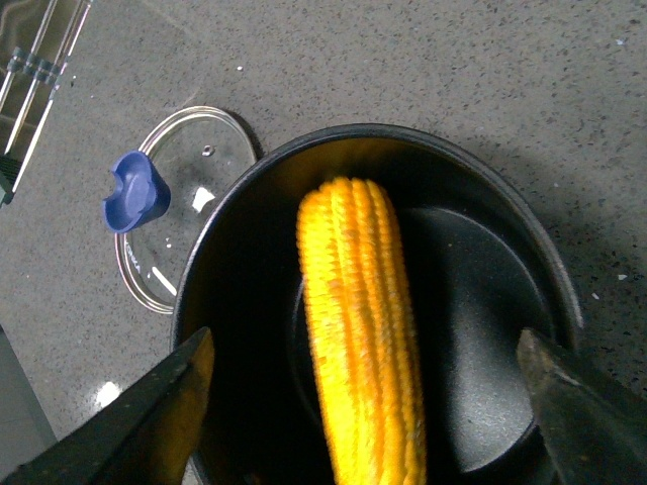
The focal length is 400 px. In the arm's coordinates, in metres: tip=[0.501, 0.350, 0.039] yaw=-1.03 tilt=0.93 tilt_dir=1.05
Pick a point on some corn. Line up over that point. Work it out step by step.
Corn: at (358, 300)
Going straight down, the gripper lands at: (471, 346)
Error right in the image ≈ -0.034 m
Error up in the image ≈ 0.018 m
Image right, in the arm's axes = (cos(yaw), sin(yaw)) = (cos(-1.03), sin(-1.03)) = (0.515, -0.857)
Image up, in the arm's axes = (-sin(yaw), cos(yaw)) = (0.857, 0.515)
Move = error right · image right + error up · image up = -0.034 · (0.515, -0.857) + 0.018 · (0.857, 0.515) = (-0.002, 0.038) m
New position = tip + move = (0.501, 0.350) + (-0.002, 0.038) = (0.499, 0.388) m
Length of the move = √((-0.002)² + 0.038²) = 0.038 m
Lined up already (within 0.02 m)? 0.038 ≥ 0.02, so no
